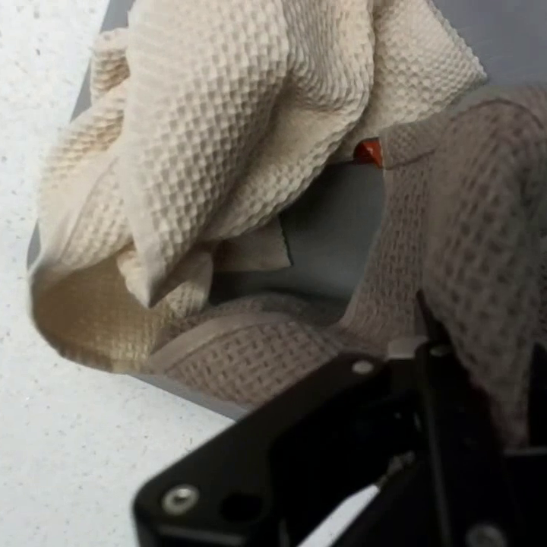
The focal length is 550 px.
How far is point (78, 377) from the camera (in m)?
0.352
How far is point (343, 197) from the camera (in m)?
0.296
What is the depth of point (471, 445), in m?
0.088
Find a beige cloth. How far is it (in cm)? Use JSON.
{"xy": [244, 86], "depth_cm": 20.9}
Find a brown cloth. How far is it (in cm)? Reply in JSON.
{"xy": [474, 241], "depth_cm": 12.7}
